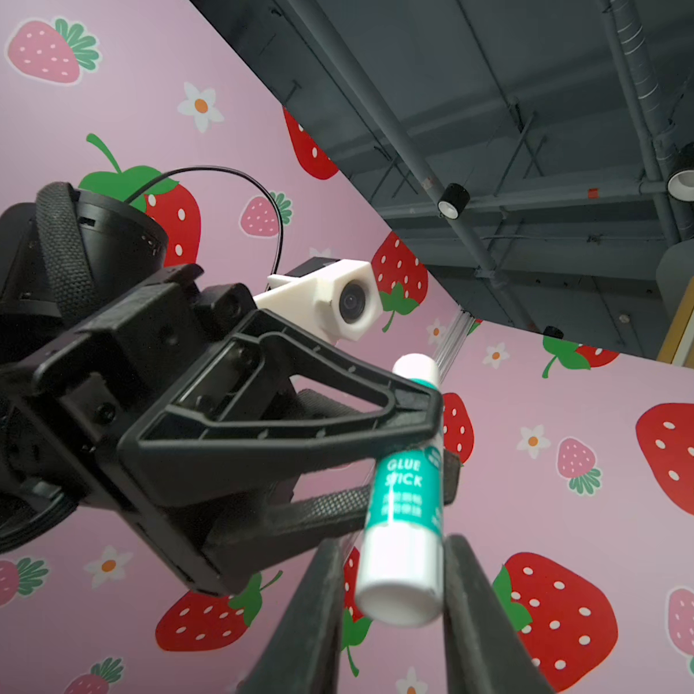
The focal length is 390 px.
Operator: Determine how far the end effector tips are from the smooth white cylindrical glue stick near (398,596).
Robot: About 16 millimetres straight-line.
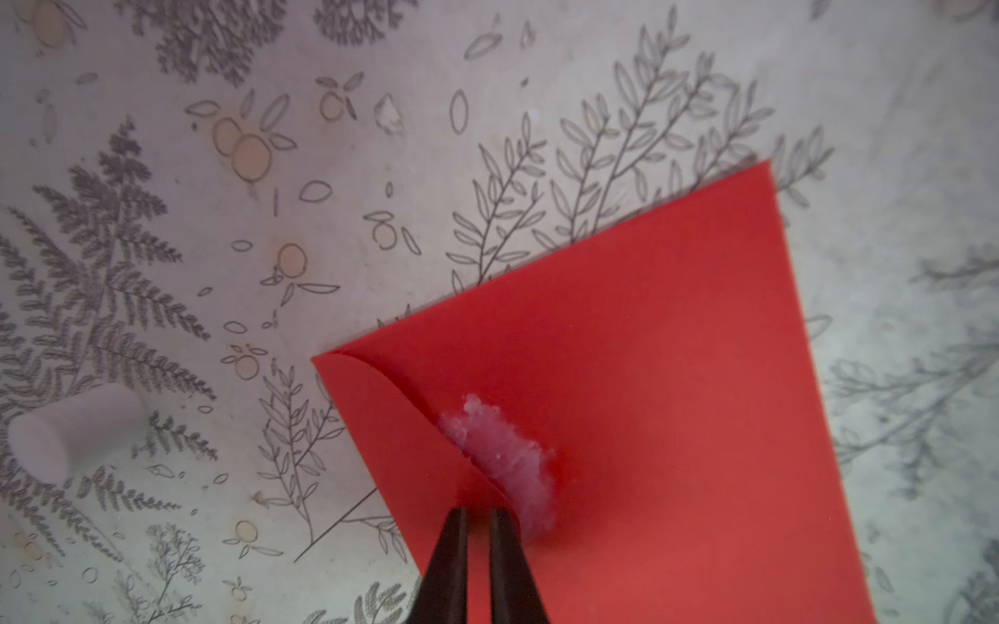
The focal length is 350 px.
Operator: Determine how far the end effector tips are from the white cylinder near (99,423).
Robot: About 110 millimetres straight-line.
